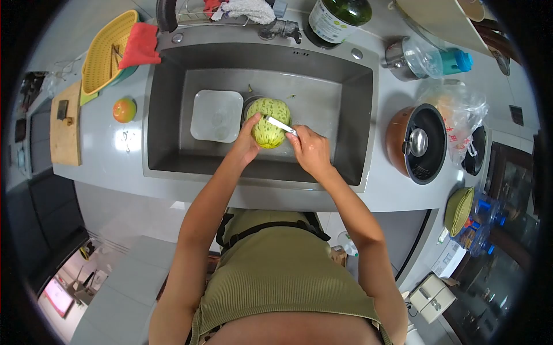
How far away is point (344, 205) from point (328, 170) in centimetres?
8.4

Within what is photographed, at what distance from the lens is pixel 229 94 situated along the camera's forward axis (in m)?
0.55

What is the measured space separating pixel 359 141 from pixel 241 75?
0.46 m

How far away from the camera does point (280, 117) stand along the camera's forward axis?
385 mm

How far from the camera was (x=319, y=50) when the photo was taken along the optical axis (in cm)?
37.4

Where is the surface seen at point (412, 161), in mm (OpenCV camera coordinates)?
(446, -41, 449)

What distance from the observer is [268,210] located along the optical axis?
45.7cm

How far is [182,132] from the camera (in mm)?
579

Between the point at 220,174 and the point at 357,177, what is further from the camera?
the point at 357,177

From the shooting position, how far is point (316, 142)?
35.4cm

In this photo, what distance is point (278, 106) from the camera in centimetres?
39.0

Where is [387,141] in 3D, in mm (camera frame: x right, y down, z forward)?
(326, -94, 433)

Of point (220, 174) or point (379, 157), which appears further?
point (379, 157)

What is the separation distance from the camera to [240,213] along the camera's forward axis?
1.580 ft

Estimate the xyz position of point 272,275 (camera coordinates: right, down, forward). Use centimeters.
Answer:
(-0.4, 13.8, 21.4)

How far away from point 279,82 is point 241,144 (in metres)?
0.34

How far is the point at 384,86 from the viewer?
1.328 ft

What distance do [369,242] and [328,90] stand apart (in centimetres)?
53.6

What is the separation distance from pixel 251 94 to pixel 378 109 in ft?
1.40

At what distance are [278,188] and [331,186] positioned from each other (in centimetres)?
13.7
